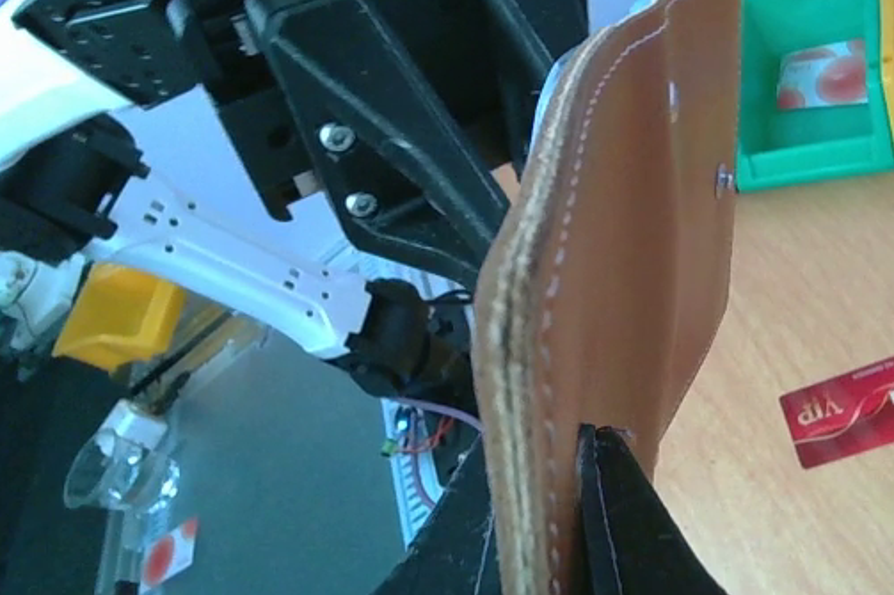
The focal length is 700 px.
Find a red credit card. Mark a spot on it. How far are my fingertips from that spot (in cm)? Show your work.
Where the fingertips would meet: pixel (548, 467), depth: about 9.5 cm
Red credit card: pixel (862, 411), depth: about 45.7 cm
Forward = object depth - fingertip depth = 45.7 - 9.5 = 36.2 cm
Right of the fingertips: about 20.9 cm
Down from the fingertips: about 9.2 cm
Total distance = sqrt(forward^2 + right^2 + down^2) = sqrt(36.2^2 + 20.9^2 + 9.2^2) = 42.8 cm
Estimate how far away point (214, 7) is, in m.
0.155
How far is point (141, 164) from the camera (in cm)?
46.5
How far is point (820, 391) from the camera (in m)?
0.479
